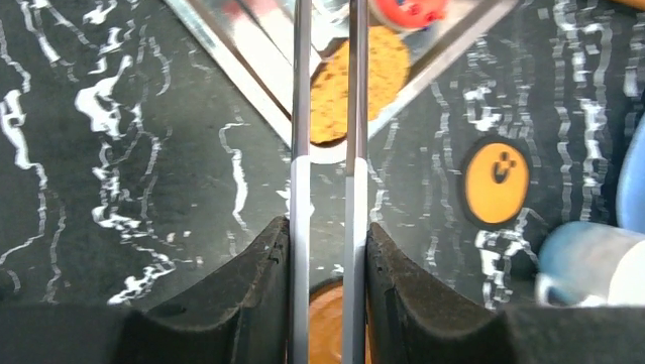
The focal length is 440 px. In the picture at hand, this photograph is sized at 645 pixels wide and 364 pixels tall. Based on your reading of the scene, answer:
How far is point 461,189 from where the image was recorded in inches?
15.62

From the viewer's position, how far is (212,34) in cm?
31.1

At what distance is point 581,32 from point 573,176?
14.2 centimetres

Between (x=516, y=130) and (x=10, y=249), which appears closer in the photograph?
(x=10, y=249)

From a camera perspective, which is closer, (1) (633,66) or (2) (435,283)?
(2) (435,283)

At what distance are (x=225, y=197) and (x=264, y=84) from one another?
0.300 ft

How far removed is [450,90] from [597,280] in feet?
0.670

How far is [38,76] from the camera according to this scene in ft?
0.959

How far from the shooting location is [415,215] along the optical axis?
0.387 m

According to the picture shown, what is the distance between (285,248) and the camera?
4.59 inches

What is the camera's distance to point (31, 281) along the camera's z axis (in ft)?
1.012

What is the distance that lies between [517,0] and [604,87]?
0.448 ft

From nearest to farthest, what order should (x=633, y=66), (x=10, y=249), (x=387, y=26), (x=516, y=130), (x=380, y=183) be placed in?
(x=10, y=249)
(x=387, y=26)
(x=380, y=183)
(x=516, y=130)
(x=633, y=66)

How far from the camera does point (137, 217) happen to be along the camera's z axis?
0.322 meters

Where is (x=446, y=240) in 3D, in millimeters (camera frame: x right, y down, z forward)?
(115, 54, 400)

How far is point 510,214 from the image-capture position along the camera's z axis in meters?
0.413

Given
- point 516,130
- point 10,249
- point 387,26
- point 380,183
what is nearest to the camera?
point 10,249

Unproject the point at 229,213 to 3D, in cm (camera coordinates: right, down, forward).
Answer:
(-7.2, 2.4, 34.1)

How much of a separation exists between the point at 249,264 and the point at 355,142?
4.9cm

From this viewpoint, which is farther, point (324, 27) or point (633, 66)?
point (633, 66)

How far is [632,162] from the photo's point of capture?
16.87 inches

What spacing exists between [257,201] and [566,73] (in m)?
0.319

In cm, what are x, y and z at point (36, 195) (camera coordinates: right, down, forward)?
(-19.6, 0.9, 30.2)
